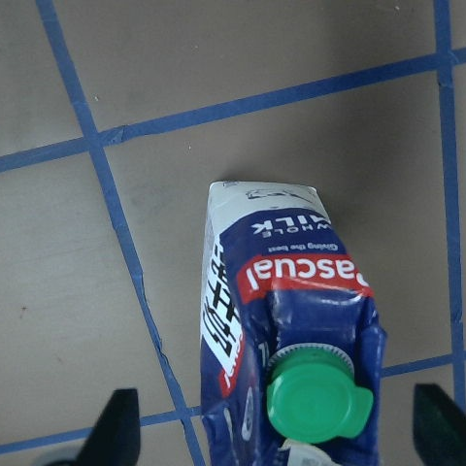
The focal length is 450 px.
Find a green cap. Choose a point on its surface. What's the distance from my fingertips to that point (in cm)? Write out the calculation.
Where the fingertips would meet: at (273, 395), depth ~ 16.0 cm
Green cap: at (316, 405), depth ~ 14.7 cm
Forward = object depth - fingertip depth = 14.7 - 16.0 = -1.3 cm
Right of the fingertips ~ 1.3 cm
Down from the fingertips ~ -0.2 cm
Straight-line distance = sqrt(forward**2 + right**2 + down**2) = sqrt((-1.3)**2 + 1.3**2 + (-0.2)**2) = 1.8 cm
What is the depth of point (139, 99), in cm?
29.2
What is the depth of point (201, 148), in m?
0.30
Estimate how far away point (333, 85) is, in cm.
29.3
